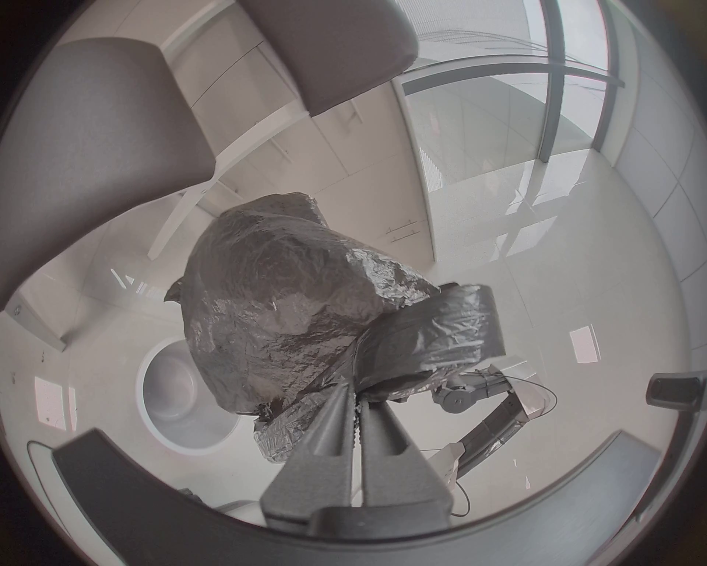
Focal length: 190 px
**Which has the larger depth value, the point at (505, 278) or the point at (307, 135)? Reply in plain English.**
Of the point at (505, 278) and the point at (307, 135), the one sitting further away is the point at (505, 278).

**Who is nearer to the camera, the point at (388, 122) or the point at (380, 232)? Reply in plain English.**
Between the point at (388, 122) and the point at (380, 232), the one that comes first in depth is the point at (388, 122).

**Estimate how far from the lens the point at (449, 244) is. Reply in plain English.**
The point at (449, 244) has a depth from the camera of 114.9 cm.

**The point at (206, 216) vs the point at (470, 235): is the first one nearer the camera?**
Yes

**What's the spatial distance between the point at (449, 244) and the point at (388, 122)? Reply in plain English.**
The distance separating the point at (449, 244) and the point at (388, 122) is roughly 91.8 cm.

